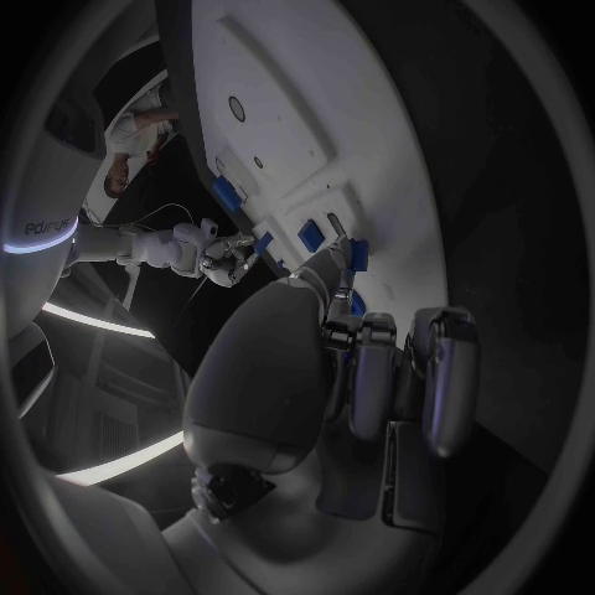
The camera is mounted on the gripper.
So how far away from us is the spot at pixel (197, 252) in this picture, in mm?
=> 348 mm.
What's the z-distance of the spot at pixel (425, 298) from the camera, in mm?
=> 116 mm.
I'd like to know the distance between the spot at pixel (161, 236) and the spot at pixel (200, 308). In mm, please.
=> 946 mm.
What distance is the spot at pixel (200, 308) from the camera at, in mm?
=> 1169 mm.
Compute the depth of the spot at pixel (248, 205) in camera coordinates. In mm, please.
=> 313 mm.
